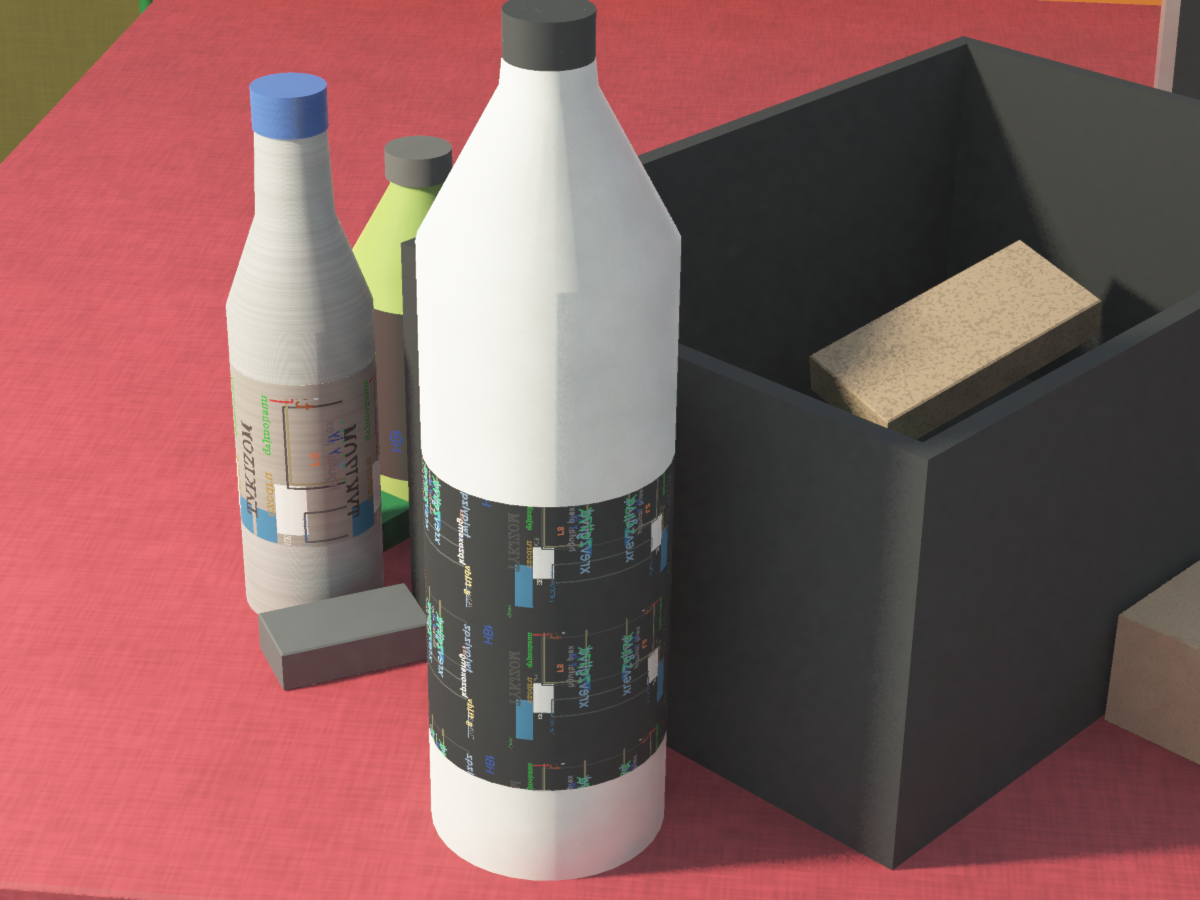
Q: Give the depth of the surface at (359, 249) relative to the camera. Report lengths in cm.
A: 104.2 cm or so.
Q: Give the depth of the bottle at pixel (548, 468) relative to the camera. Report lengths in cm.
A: 76.1 cm or so.
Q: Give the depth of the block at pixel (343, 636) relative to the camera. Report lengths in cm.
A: 95.0 cm or so.
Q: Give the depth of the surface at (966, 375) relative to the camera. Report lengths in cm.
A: 104.8 cm or so.
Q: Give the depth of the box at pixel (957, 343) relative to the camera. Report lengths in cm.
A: 106.3 cm or so.
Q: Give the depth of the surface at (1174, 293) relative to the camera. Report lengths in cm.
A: 112.3 cm or so.
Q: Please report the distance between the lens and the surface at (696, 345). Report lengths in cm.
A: Close to 107.8 cm.
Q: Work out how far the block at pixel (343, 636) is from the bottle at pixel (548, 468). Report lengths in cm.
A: Somewhere around 22.0 cm.
